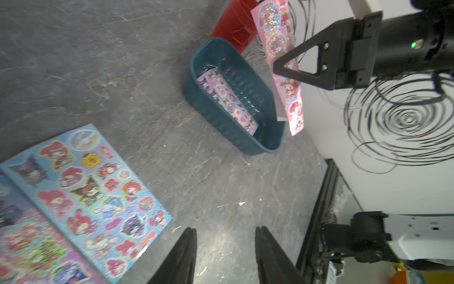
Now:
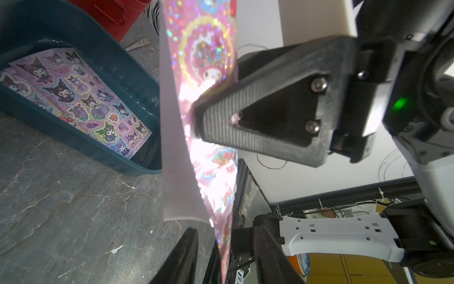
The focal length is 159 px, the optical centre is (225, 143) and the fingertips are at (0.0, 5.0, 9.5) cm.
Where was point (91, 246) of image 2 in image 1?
[229, 195]
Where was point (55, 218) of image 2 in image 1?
[214, 171]
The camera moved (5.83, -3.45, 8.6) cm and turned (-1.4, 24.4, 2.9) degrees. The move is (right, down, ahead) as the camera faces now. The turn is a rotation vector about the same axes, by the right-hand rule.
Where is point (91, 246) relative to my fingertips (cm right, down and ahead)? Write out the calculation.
Match in image 1: (229, 195)
Lens distortion: small
Corrected for the turn = (229, 195) rotated by (1.4, -24.4, -2.9) degrees = (161, 196)
Parallax in x = 161 - 91 = 70 px
Pixels from centre = 161 - 225 = -64 px
Depth = (focal length * move right - pixels from centre * move ahead) / parallax = (159 * 5.83 - (-64) * 8.6) / 70 = (926.97 - (-550.4)) / 70 = 1477.37 / 70 = 21.1 cm
Right of the camera: about -17.8 cm
Down from the camera: about 12.8 cm
From the fingertips = (right, down, depth) - fingertips = (-17.8, 12.8, 21.1) - (0.0, 5.0, 9.5) = (-17.8, 7.8, 11.6) cm
Is that point where the fingertips would close? no
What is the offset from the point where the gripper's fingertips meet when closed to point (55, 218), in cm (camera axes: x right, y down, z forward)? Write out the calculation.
Match in image 1: (214, 171)
Lens distortion: small
Corrected for the turn = (214, 171) rotated by (1.4, -24.4, -2.9) degrees = (141, 173)
Parallax in x = 141 - 55 = 86 px
Pixels from centre = 141 - 225 = -84 px
Depth = (focal length * move right - pixels from centre * move ahead) / parallax = (159 * 5.83 - (-84) * 8.6) / 86 = (926.97 - (-722.4)) / 86 = 1649.37 / 86 = 19.2 cm
Right of the camera: about -20.7 cm
Down from the camera: about 8.4 cm
From the fingertips = (right, down, depth) - fingertips = (-20.7, 8.4, 19.2) - (0.0, 5.0, 9.5) = (-20.7, 3.4, 9.7) cm
Is that point where the fingertips would close? no
